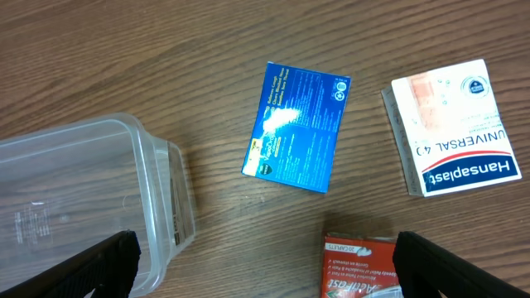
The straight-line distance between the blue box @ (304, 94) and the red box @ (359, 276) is 16.9cm.
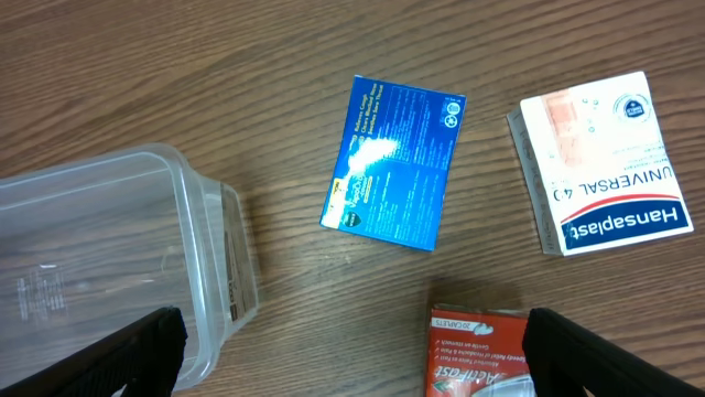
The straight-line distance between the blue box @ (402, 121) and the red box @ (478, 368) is 17.2cm.
